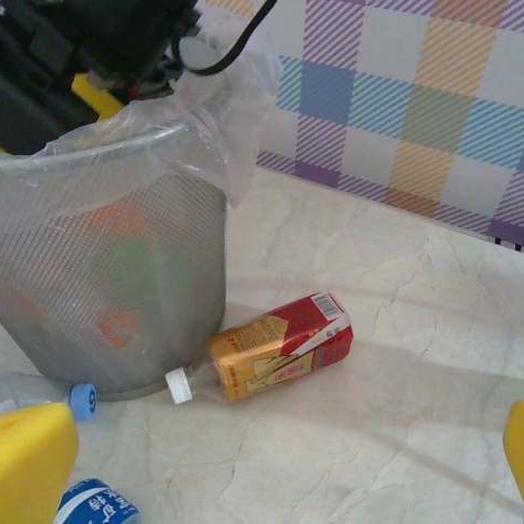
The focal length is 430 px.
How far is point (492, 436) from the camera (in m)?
0.408
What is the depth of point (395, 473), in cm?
37.9
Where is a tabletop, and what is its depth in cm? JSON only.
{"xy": [413, 328], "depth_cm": 49.9}
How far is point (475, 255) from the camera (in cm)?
59.5
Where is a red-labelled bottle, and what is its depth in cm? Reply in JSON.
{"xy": [282, 347], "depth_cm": 39.7}
